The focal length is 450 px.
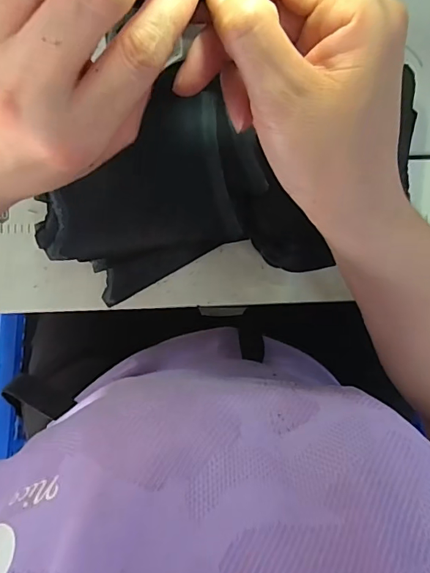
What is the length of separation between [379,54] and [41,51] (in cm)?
11.3

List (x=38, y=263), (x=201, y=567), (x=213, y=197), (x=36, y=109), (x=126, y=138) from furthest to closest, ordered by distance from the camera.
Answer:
(x=38, y=263), (x=213, y=197), (x=126, y=138), (x=201, y=567), (x=36, y=109)

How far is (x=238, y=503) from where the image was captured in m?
0.19

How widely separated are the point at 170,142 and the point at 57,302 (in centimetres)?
16.1

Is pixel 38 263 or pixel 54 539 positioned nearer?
pixel 54 539

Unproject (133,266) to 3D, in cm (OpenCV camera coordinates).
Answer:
(-6.2, -1.6, 34.6)

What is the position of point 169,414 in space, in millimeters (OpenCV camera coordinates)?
(-21, 59, 212)

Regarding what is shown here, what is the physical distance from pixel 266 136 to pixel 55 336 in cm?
40.2

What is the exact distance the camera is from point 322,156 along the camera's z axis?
0.17 meters

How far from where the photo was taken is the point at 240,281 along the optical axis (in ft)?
1.17

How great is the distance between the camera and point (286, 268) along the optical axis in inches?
13.65

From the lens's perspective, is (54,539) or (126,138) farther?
(126,138)

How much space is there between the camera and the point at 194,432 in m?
0.21

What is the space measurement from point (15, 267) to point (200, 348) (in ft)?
0.59

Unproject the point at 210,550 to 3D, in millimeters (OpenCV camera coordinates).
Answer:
(-1, 100, 178)

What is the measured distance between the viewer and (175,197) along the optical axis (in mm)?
281

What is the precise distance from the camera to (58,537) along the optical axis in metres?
0.17

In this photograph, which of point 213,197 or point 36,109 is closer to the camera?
point 36,109

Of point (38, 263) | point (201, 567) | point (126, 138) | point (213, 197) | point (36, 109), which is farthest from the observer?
point (38, 263)

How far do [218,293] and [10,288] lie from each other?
16.0 cm

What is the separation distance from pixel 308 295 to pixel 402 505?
18.9 cm

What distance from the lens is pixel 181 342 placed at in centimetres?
46.7

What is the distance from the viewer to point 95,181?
27.3 centimetres
